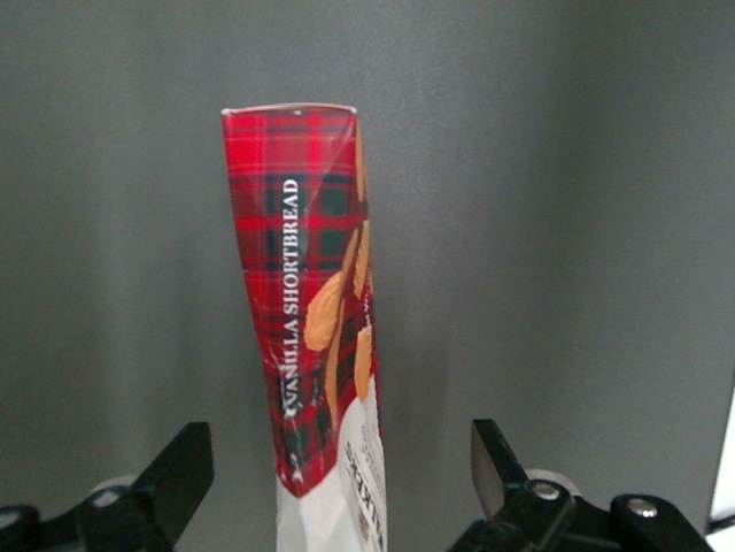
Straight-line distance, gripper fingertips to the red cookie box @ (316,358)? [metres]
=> 0.034 meters.
